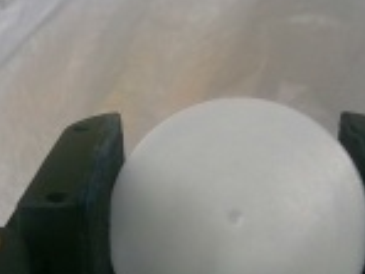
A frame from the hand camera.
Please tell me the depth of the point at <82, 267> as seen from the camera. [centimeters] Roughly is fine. 8 centimeters
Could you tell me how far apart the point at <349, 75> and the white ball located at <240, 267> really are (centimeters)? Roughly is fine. 15 centimeters
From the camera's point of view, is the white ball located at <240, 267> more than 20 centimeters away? Nope
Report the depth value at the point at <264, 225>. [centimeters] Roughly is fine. 8 centimeters
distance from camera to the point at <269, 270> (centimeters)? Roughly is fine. 8 centimeters
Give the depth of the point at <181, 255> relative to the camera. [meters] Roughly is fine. 0.08 meters
